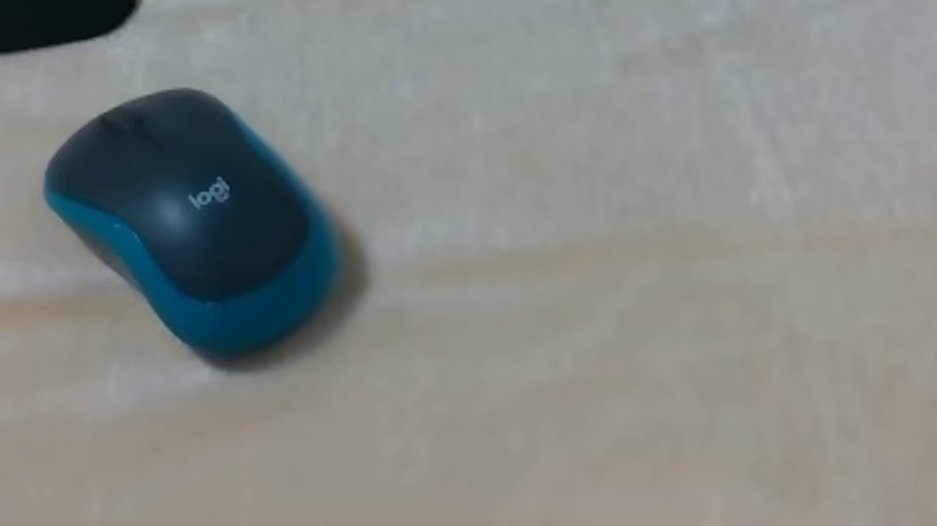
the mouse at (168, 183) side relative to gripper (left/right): Left
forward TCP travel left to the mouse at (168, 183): 26.1 cm
